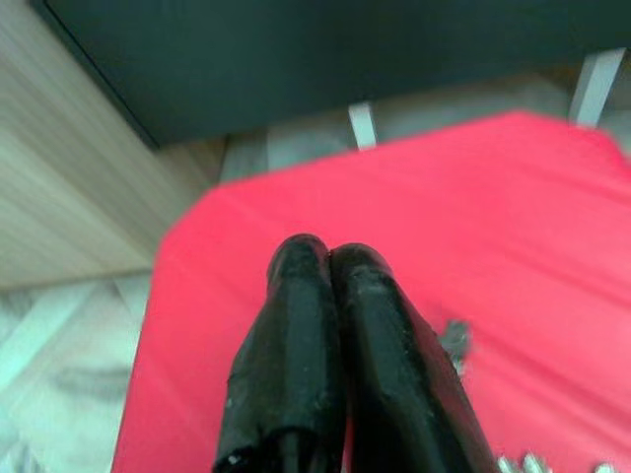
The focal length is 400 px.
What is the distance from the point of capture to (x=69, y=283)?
0.888 meters

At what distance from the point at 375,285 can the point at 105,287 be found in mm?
911

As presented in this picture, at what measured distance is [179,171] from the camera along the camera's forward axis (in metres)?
0.744

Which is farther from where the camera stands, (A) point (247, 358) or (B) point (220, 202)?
(B) point (220, 202)

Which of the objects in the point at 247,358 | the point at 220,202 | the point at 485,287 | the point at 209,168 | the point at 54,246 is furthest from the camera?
the point at 209,168

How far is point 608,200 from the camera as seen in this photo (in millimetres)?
165

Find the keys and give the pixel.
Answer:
(454, 340)

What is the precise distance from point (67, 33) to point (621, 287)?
0.634 m

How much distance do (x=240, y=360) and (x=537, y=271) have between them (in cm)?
13.8

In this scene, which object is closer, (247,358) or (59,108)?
(247,358)

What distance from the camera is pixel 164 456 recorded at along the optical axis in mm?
159

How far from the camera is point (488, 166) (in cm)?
19.3

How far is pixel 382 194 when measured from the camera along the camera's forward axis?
201mm

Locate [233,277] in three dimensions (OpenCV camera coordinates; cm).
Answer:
(-4.1, 2.2, 20.1)

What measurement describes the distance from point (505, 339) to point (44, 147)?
0.548 meters

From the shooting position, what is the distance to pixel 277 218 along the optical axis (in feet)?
0.705

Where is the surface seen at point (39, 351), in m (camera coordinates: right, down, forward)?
(-0.554, 0.239, 0.801)

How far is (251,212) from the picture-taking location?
0.223m
